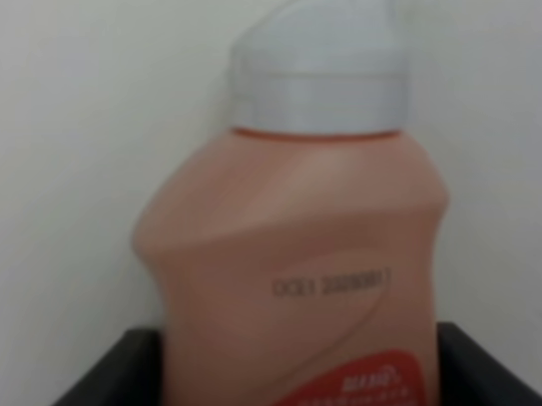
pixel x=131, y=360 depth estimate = 10.2 cm.
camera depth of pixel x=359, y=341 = 9.3 cm.
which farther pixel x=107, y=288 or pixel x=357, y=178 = Pixel x=107, y=288.
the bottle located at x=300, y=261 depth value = 9.3 cm.
